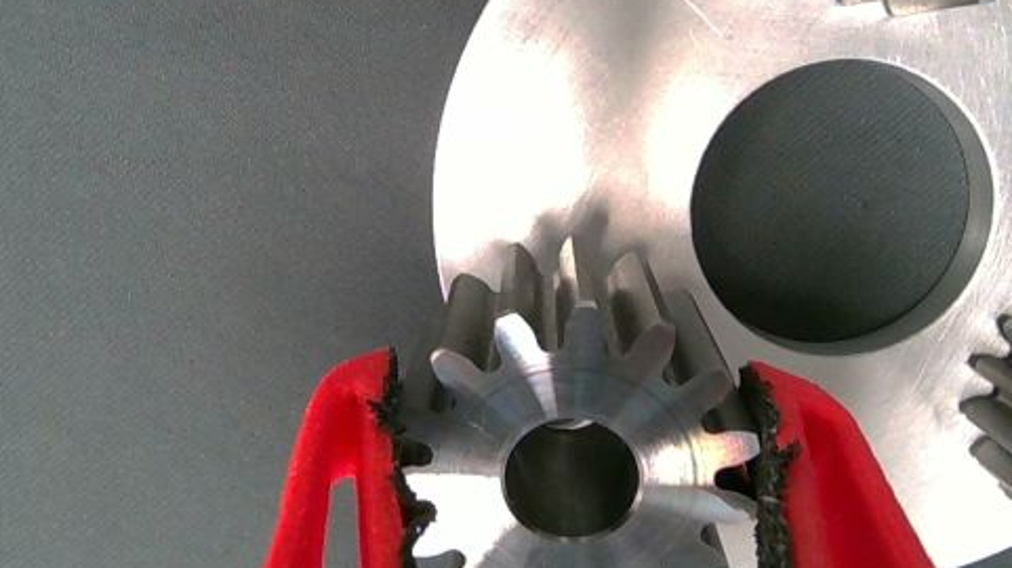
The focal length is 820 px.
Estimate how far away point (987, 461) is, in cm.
13.3
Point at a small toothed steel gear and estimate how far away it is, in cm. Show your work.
Position in the image: (569, 417)
Opposite edges: (418, 443), (753, 435)
Span in the image = √((753 − 418)² + (443 − 435)²) = 335 px
Actual span ≈ 3.5 cm
Depth = focal length × actual span / span in the image = 820 × 3.5 / 335 = 8.6 cm
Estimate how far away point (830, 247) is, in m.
0.140
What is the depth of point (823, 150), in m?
0.137
